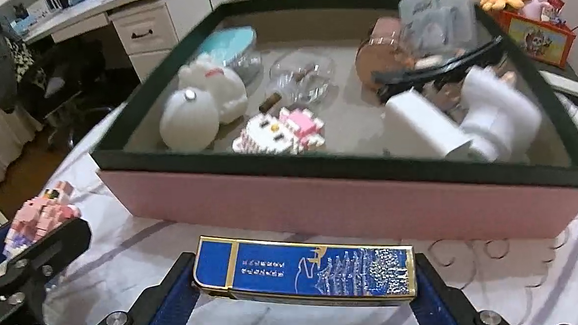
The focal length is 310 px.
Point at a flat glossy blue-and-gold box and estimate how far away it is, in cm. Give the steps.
Location: (305, 272)
Endpoints: (304, 304), (307, 243)
Apparent size = √((307 − 304)² + (304 − 243)²) = 61 px
True size ≈ 2.1 cm
Depth = focal length × true size ÷ apparent size = 310 × 2.1 ÷ 61 = 10.7 cm
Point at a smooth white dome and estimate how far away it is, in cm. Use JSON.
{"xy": [188, 124], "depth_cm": 18.5}
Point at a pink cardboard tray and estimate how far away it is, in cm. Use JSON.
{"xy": [341, 203], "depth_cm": 14.0}
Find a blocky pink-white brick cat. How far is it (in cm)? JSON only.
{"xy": [279, 132], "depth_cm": 17.7}
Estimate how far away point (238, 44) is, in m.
0.246
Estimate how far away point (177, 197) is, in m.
0.158
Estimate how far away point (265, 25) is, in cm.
30.2
